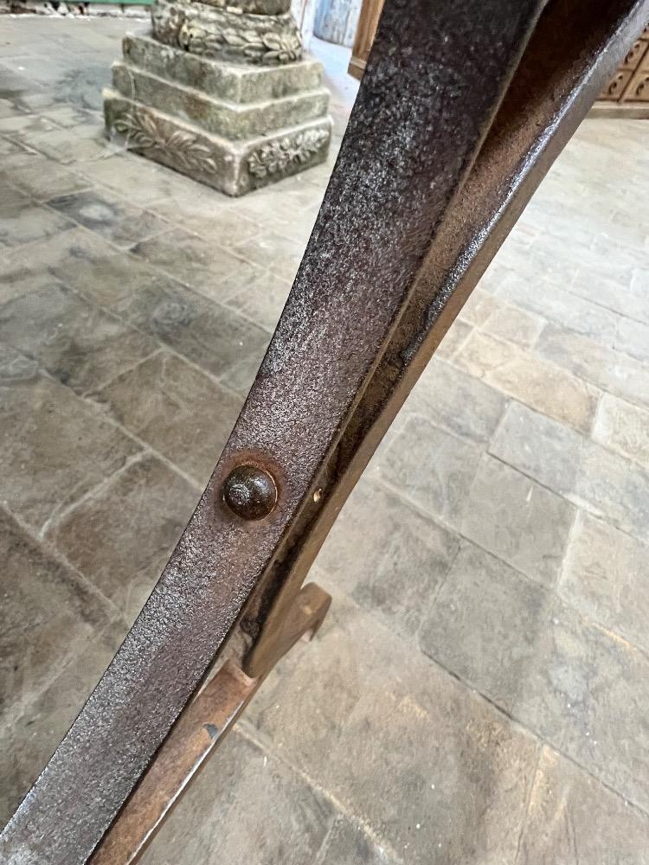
> How far into the scene is the stone plinth base located at (218, 114), counting from the camera? A rough figure will do.
1.7 m
> Depth reading at the leaf carving on stone located at (165, 142)? A rough figure will do.
1.8 m
